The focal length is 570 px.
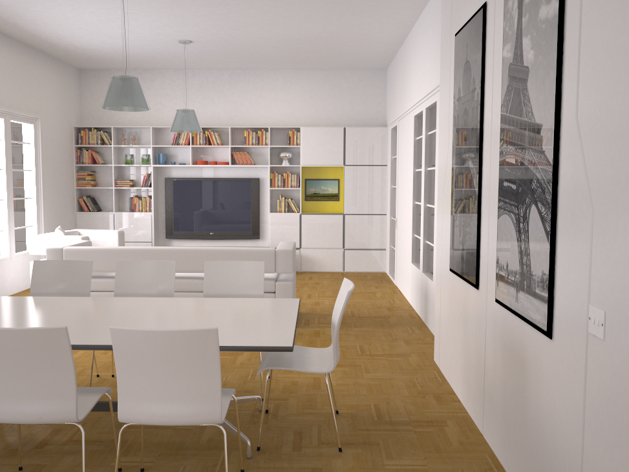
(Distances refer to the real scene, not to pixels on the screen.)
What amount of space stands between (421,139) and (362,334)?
8.23 feet

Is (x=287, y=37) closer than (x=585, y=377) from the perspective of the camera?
No

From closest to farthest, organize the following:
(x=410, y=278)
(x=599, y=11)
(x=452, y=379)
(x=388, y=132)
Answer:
1. (x=599, y=11)
2. (x=452, y=379)
3. (x=410, y=278)
4. (x=388, y=132)

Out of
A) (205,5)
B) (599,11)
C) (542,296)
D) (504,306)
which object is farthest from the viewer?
(205,5)

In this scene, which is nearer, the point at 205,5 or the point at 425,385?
the point at 425,385

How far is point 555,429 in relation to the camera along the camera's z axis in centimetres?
249

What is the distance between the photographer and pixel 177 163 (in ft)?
32.9

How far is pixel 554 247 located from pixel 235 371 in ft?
9.85

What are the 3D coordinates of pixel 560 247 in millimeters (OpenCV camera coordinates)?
(1039, 50, 2437)

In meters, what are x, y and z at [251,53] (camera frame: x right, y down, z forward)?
(-0.95, -2.78, 8.67)

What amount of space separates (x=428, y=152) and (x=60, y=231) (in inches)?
191

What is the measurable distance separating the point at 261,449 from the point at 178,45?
21.2ft

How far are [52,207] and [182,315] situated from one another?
6370 millimetres

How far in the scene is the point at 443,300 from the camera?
4695mm

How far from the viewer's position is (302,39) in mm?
7836

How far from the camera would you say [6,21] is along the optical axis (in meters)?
6.92

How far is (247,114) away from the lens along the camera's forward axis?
10022mm

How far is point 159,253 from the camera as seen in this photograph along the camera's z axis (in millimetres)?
6019

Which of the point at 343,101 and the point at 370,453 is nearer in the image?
the point at 370,453

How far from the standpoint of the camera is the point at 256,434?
3561mm

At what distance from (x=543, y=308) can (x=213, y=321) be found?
6.06 feet

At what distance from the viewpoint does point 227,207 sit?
1001cm

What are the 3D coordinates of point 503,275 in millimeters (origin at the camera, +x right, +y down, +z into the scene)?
(1023, 215, 3123)
